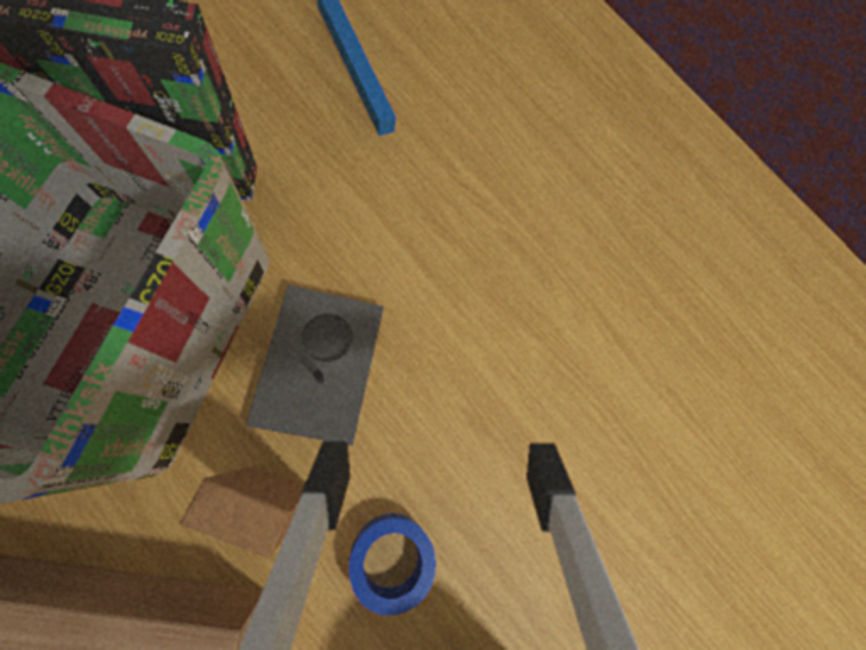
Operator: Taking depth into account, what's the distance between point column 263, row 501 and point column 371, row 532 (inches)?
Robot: 3.4
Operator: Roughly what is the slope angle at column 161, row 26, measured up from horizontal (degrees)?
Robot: 0
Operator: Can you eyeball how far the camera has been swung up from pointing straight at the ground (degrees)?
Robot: 18
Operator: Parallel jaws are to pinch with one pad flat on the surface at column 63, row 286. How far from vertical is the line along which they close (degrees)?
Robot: 0
